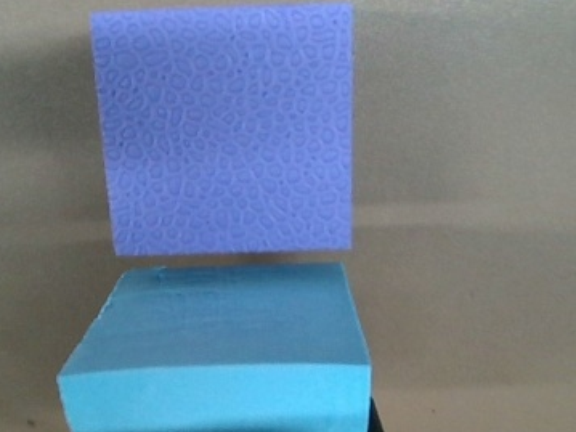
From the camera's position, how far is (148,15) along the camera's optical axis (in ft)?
0.456

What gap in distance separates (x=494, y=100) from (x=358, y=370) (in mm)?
122

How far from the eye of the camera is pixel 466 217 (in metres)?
0.220

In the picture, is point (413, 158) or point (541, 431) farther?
point (541, 431)

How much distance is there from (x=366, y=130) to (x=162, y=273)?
0.085 metres

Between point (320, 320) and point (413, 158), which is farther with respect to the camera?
point (413, 158)

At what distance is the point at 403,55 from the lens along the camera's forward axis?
7.98 inches

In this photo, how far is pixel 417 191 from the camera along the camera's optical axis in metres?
0.217

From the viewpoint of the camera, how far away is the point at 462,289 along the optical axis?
0.749 ft

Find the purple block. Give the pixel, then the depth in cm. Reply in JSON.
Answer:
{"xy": [225, 129], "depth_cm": 14.6}

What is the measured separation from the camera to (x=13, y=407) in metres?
0.244

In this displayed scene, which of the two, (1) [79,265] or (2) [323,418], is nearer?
(2) [323,418]

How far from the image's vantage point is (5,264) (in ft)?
0.738

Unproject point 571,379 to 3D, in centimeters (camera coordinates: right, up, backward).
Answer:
(10.9, -6.3, -24.0)

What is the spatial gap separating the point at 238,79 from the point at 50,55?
9.2cm

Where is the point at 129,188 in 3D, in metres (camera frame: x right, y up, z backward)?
(-0.039, 0.007, -0.151)

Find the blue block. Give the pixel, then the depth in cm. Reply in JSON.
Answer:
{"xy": [220, 421], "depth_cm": 12.4}

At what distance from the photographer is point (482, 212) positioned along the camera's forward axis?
21.9 centimetres

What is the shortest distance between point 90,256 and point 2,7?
0.292 feet
